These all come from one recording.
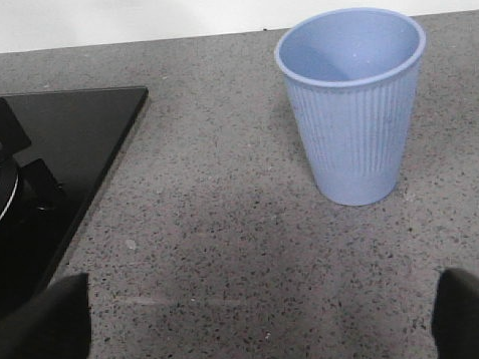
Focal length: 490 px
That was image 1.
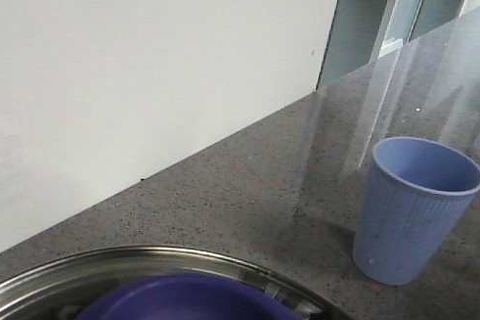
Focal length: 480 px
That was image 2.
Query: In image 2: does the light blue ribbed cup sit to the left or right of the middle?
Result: right
